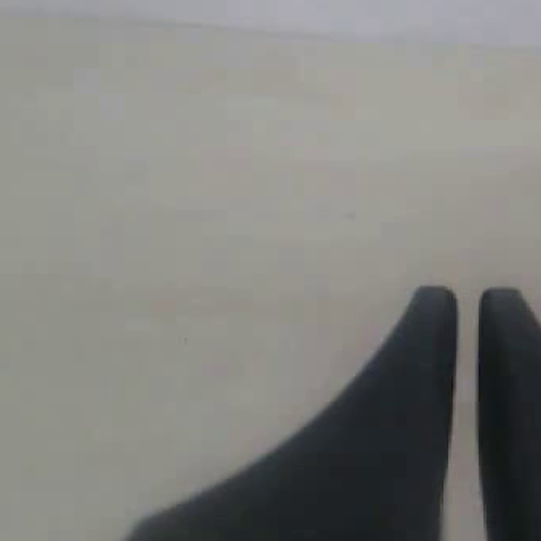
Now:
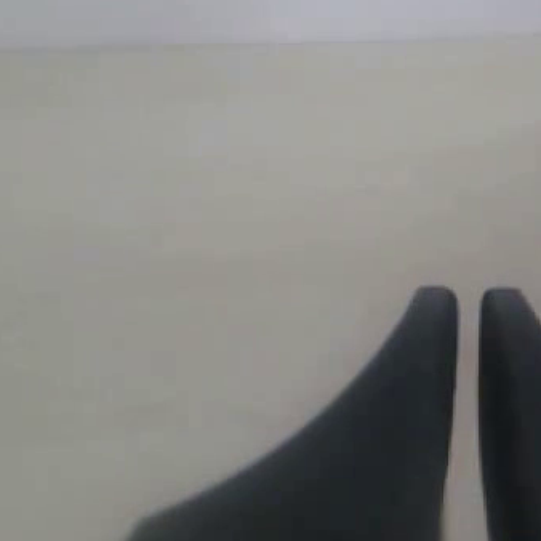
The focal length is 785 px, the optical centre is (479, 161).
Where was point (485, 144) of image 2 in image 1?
[480, 171]
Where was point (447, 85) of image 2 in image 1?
[447, 99]
